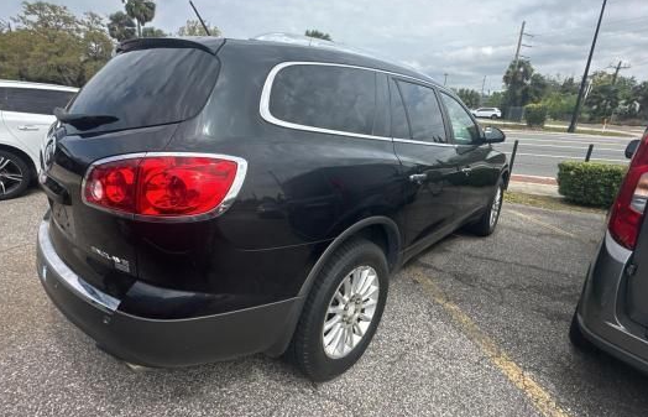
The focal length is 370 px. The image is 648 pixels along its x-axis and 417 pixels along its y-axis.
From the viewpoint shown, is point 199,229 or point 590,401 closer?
point 199,229

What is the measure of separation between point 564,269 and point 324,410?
3.19 metres

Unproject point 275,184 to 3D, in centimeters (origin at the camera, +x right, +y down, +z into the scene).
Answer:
(-20, -10, 153)

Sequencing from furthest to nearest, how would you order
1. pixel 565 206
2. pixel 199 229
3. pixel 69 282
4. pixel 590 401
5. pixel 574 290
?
pixel 565 206, pixel 574 290, pixel 590 401, pixel 69 282, pixel 199 229

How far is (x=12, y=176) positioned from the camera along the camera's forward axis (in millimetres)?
4961

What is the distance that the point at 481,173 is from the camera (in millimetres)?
3755

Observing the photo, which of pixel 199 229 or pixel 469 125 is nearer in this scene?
pixel 199 229

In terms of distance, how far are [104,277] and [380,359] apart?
1.61 metres

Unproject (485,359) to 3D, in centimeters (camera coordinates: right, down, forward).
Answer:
(102, 95, 237)

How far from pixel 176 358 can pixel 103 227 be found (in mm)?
600

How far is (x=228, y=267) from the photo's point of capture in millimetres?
1474

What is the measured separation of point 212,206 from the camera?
1.40 m

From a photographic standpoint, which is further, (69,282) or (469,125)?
(469,125)

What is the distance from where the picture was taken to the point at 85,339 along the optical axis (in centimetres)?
231

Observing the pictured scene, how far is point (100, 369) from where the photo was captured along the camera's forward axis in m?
2.08

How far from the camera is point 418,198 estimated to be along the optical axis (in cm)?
253

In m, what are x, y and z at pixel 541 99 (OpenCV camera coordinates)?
(31.88, -16.02, 54.37)

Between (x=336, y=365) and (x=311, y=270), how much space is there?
26.9 inches

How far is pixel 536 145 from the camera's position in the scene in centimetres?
2099

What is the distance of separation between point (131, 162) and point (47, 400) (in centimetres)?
138

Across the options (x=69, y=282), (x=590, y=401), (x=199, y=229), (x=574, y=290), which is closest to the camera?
(x=199, y=229)

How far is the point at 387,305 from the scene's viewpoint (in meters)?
2.92

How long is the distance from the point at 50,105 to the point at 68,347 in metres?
4.57
